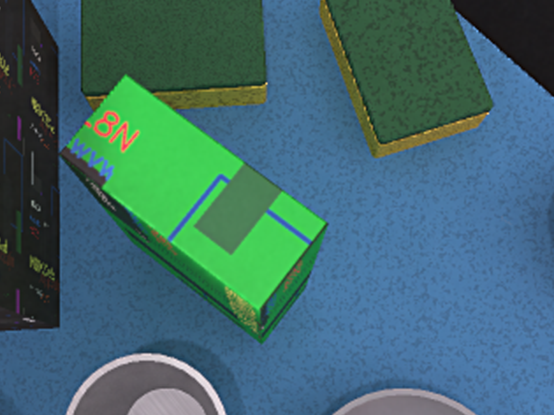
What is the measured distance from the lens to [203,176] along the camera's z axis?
0.287 m

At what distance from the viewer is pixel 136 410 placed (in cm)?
43.0

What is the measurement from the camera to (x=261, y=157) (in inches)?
18.45

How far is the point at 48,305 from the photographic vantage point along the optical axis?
420 mm

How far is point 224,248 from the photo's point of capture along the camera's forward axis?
281 millimetres
